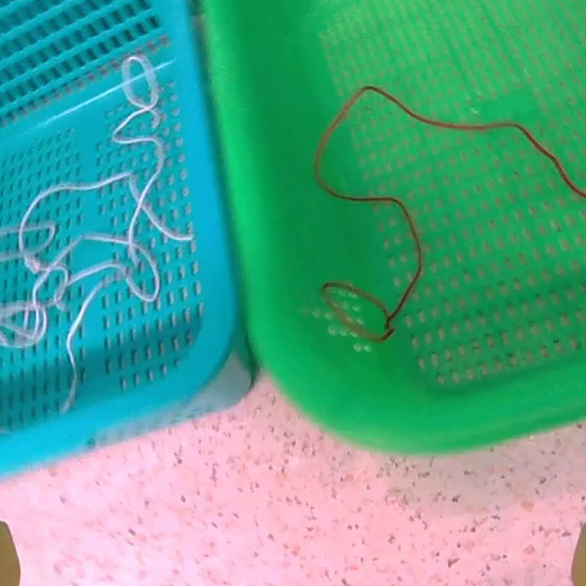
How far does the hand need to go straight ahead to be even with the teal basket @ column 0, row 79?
388 mm
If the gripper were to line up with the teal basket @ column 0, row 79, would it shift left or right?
Left
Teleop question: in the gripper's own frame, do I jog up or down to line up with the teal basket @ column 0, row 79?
Up
